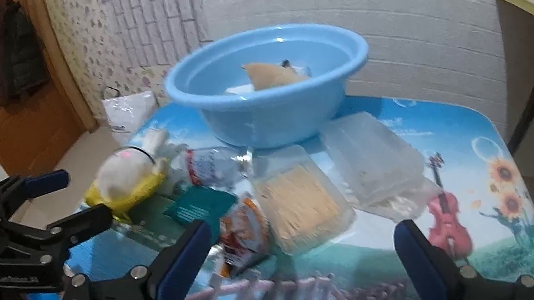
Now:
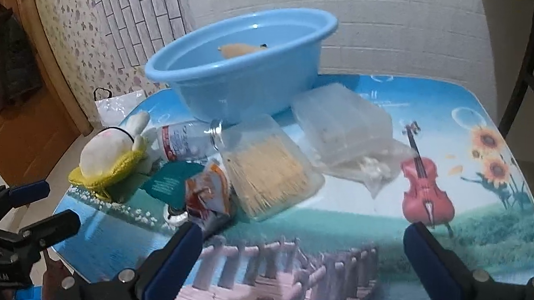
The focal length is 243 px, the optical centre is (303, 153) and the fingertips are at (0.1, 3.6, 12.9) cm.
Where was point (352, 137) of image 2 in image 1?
[388, 180]
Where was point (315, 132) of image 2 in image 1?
[350, 169]
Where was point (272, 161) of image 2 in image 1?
[305, 196]
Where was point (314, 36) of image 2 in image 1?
[348, 68]
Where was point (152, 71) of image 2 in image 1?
[173, 91]
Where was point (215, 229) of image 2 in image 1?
[250, 264]
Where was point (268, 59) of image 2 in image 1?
[301, 92]
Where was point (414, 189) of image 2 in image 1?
[438, 225]
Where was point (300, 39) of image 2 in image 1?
[334, 71]
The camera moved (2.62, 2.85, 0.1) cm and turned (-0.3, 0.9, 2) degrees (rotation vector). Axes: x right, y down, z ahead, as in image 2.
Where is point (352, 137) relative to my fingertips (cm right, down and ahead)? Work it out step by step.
Same point in image 1: (388, 180)
Lens distortion: small
Corrected for the turn = (388, 180) rotated by (0.3, -0.9, -2) degrees = (385, 176)
Shift in y = 176 - 137 = 39 px
Pixels from centre = 176 - 153 = 23 px
Depth = (focal length × move down - pixels from centre × move ahead) / shift = (243 × 2.85 - 23 × 0.1) / 39 = (692.55 - 2.3) / 39 = 690.25 / 39 = 17.7 cm
Right of the camera = (x - centre x) × depth / focal length = (352 - 303) × 17.7 / 243 = 3.6 cm
Down from the camera = (y - centre y) × depth / focal length = (137 - 153) × 17.7 / 243 = -1.2 cm
Offset = (right, down, depth) - fingertips = (3.6, -1.2, 17.7) - (0.1, 3.6, 12.9) = (3.5, -4.8, 4.8) cm
Between the fingers? no
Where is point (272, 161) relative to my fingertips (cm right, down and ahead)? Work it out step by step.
Same point in image 1: (305, 196)
Lens distortion: small
Corrected for the turn = (305, 196) rotated by (0.3, -0.9, -2) degrees = (303, 195)
Shift in y = 195 - 161 = 34 px
Pixels from centre = 195 - 153 = 42 px
Depth = (focal length × move down - pixels from centre × move ahead) / shift = (243 × 2.85 - 42 × 0.1) / 34 = (692.55 - 4.2) / 34 = 688.35 / 34 = 20.2 cm
Right of the camera = (x - centre x) × depth / focal length = (272 - 303) × 20.2 / 243 = -2.6 cm
Down from the camera = (y - centre y) × depth / focal length = (161 - 153) × 20.2 / 243 = 0.7 cm
Offset = (right, down, depth) - fingertips = (-2.6, 0.7, 20.2) - (0.1, 3.6, 12.9) = (-2.7, -2.9, 7.3) cm
Between the fingers? no
